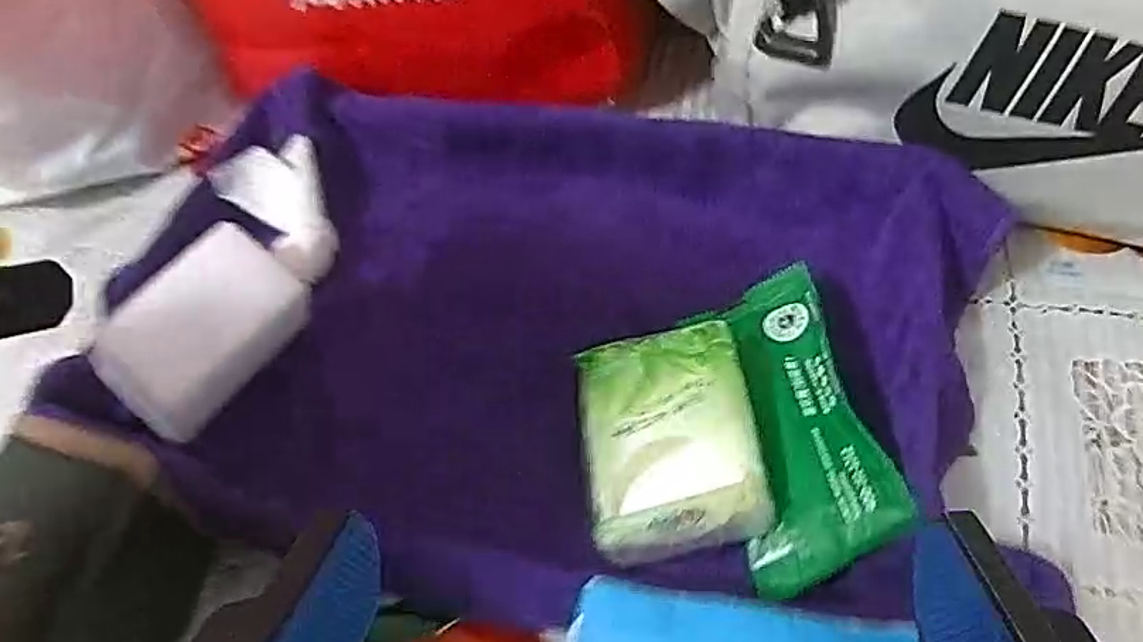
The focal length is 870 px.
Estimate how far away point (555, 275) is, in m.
0.362
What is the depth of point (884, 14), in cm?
32.0
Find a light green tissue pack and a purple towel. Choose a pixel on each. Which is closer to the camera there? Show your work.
Light green tissue pack: pixel (666, 436), depth ≈ 26.9 cm
Purple towel: pixel (575, 266), depth ≈ 36.4 cm
Compare the depths: 26.9 < 36.4
Closer: light green tissue pack
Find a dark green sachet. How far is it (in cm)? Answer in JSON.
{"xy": [822, 436], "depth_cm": 27.8}
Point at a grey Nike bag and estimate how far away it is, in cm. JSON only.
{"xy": [1056, 26], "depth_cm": 29.8}
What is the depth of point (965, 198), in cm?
32.7
